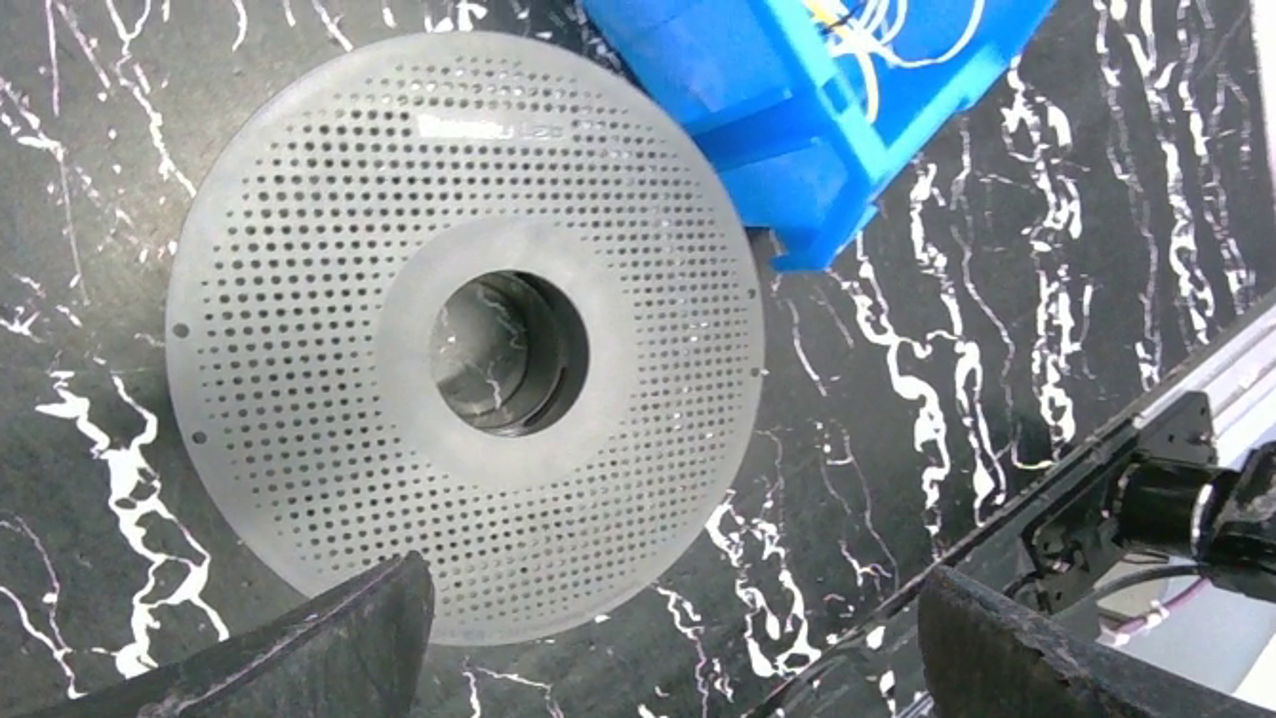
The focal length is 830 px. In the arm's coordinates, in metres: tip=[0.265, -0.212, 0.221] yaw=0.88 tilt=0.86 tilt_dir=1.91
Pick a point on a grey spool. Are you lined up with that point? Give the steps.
Grey spool: at (513, 437)
Going straight down, the gripper lands at: (454, 457)
Gap right in the image ≈ 0.021 m
Gap up in the image ≈ 0.004 m
Image right, in the arm's axes = (cos(yaw), sin(yaw)) = (cos(0.88), sin(0.88)) = (0.637, 0.771)
Image up, in the arm's axes = (-sin(yaw), cos(yaw)) = (-0.771, 0.637)
Move = gap right · image right + gap up · image up = 0.021 · (0.637, 0.771) + 0.004 · (-0.771, 0.637) = (0.010, 0.019) m
Goal = tip + move = (0.265, -0.212) + (0.010, 0.019) = (0.275, -0.193) m
Length of the move = √(0.010² + 0.019²) = 0.021 m
Lined up (within 0.02 m)? 0.021 ≥ 0.02, so no
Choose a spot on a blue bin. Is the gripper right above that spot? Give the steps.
Blue bin: at (810, 86)
Going straight down, the gripper lands at: (454, 457)
Gap right in the image ≈ 0.107 m
Gap up in the image ≈ 0.117 m
Image right, in the arm's axes = (cos(yaw), sin(yaw)) = (cos(0.88), sin(0.88)) = (0.637, 0.771)
Image up, in the arm's axes = (-sin(yaw), cos(yaw)) = (-0.771, 0.637)
Move = gap right · image right + gap up · image up = 0.107 · (0.637, 0.771) + 0.117 · (-0.771, 0.637) = (-0.022, 0.157) m
Goal = tip + move = (0.265, -0.212) + (-0.022, 0.157) = (0.243, -0.055) m
Length of the move = √((-0.022)² + 0.157²) = 0.159 m
Lined up (within 0.02 m)? 0.159 ≥ 0.02, so no
